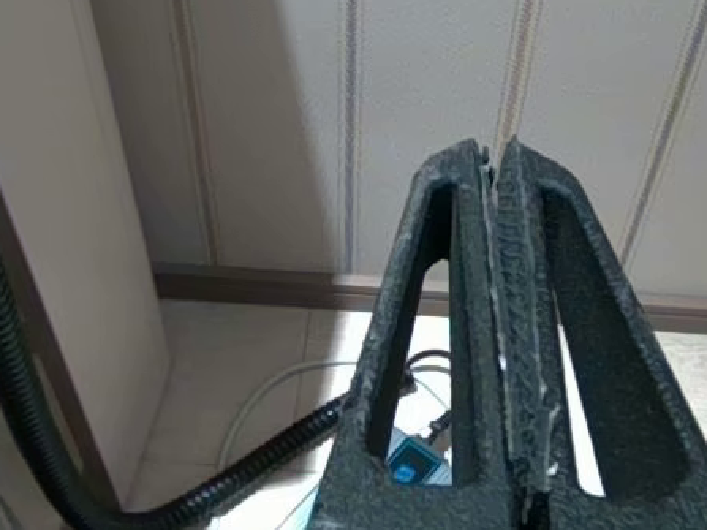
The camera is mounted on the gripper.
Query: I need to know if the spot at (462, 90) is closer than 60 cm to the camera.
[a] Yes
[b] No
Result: [b]
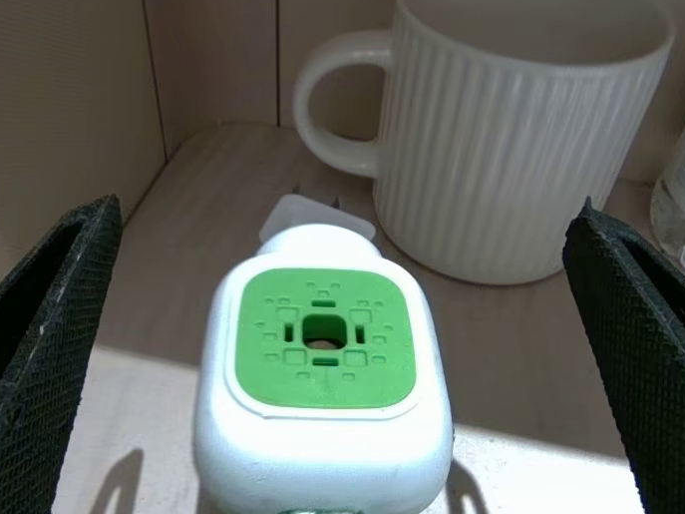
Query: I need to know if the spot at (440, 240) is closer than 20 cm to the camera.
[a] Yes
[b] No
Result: [b]
